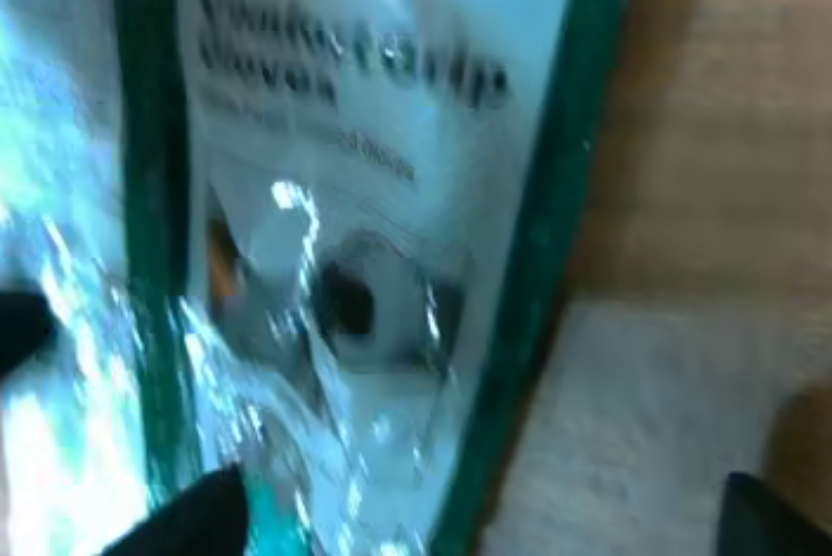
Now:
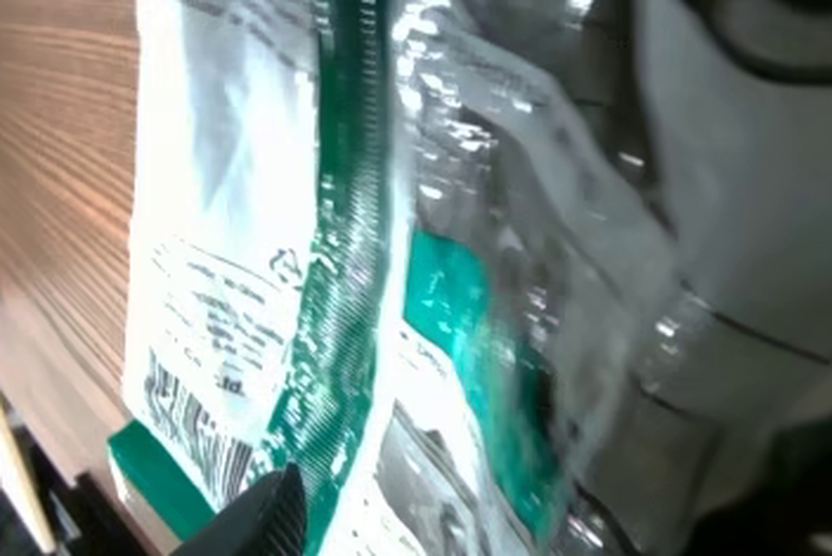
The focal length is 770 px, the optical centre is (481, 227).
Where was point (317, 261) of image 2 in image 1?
out of view
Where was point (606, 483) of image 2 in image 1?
out of view
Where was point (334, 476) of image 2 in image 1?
out of view
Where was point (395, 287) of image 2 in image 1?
out of view
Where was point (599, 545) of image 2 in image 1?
out of view
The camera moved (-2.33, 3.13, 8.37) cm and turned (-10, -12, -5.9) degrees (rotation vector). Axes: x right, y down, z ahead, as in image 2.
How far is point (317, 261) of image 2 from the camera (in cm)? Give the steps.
Same point in image 1: out of view, so can't triangulate
Depth ≈ 12.1 cm
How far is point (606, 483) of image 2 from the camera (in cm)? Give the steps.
Same point in image 1: out of view, so can't triangulate
Depth ≈ 8.7 cm
